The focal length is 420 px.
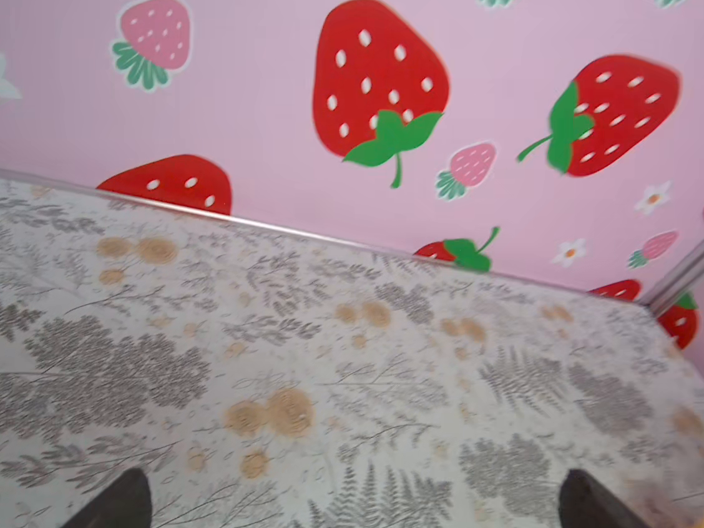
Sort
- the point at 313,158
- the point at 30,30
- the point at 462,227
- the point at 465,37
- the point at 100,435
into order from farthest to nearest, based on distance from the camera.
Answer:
the point at 462,227, the point at 313,158, the point at 465,37, the point at 30,30, the point at 100,435

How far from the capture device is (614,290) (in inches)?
32.64

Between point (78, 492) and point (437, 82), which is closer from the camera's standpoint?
point (78, 492)

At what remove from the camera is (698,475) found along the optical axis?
1.771 feet

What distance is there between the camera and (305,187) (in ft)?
1.843

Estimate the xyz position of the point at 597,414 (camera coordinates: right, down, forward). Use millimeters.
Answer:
(322, 184, 548)

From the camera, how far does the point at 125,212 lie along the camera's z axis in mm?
482

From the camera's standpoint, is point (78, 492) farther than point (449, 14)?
No

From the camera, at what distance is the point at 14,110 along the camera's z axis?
0.440 meters

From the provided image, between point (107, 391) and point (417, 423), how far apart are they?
28.5 centimetres

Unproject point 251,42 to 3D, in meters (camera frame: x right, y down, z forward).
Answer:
(-0.107, -0.220, 0.440)

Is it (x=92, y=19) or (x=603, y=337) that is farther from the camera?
(x=603, y=337)

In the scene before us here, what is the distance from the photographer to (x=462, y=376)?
50.3 cm

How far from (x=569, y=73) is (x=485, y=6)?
15.0 centimetres

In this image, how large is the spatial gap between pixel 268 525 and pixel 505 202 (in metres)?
0.514

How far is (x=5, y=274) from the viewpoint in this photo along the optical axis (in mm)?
378

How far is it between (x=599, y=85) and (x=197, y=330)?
1.857ft

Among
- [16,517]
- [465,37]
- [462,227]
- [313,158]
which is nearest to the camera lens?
[16,517]

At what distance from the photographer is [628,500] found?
18.45 inches

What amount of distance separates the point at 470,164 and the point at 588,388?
33.2 cm

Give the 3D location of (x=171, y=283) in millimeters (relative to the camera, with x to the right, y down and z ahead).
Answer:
(-187, 18, 439)

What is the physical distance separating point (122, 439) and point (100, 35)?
1.163ft

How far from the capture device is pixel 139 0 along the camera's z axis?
39.9 centimetres
